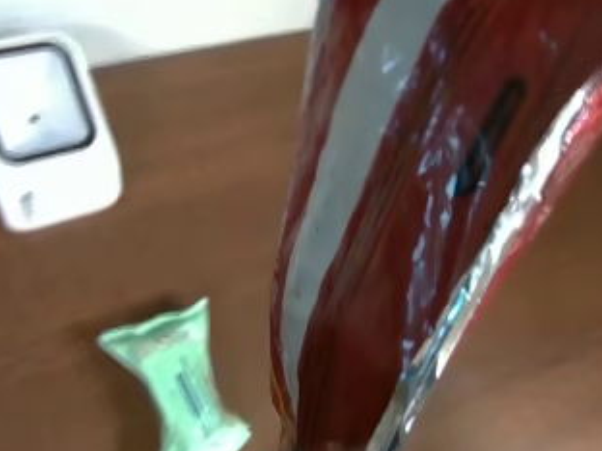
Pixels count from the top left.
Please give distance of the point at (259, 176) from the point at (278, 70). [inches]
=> roughly 5.1 in
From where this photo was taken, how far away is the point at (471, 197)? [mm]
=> roughly 67 mm
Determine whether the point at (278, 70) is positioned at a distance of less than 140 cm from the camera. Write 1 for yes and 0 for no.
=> 1
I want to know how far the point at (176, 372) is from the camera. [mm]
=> roughly 443 mm
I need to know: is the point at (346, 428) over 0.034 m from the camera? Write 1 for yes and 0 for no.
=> 1
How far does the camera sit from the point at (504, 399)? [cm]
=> roughly 55.5 cm
